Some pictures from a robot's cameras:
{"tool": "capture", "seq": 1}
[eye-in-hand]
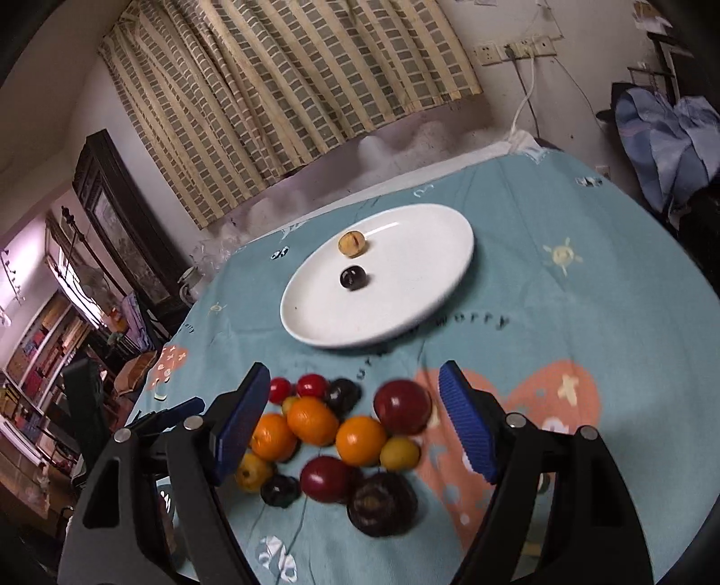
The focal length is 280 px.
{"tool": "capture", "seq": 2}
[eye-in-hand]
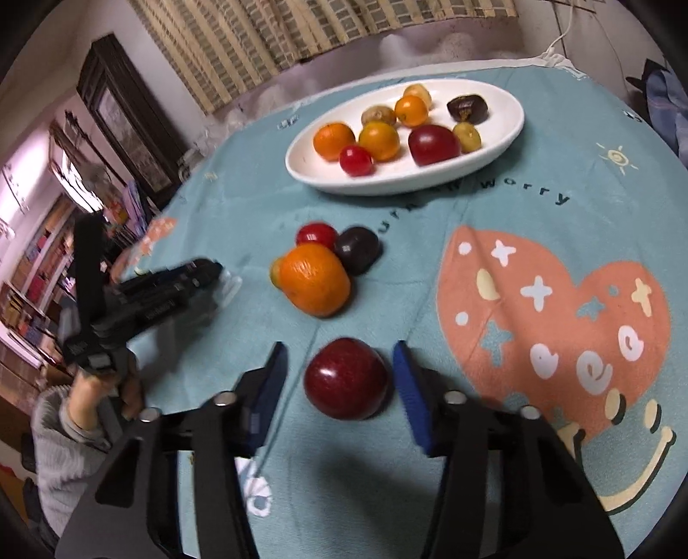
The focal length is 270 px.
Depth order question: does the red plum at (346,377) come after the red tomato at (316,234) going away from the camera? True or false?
false
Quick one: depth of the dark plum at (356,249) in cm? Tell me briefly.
Estimated at 16.4 cm.
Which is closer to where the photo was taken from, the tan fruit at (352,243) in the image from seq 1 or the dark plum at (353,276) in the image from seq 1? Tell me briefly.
The dark plum is closest.
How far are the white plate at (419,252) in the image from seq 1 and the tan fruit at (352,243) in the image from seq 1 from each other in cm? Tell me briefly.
Approximately 10.4 cm.
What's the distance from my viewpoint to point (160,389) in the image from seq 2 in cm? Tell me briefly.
Maybe 18.7 cm.
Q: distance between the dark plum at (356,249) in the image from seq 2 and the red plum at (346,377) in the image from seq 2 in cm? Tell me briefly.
~8.4 cm
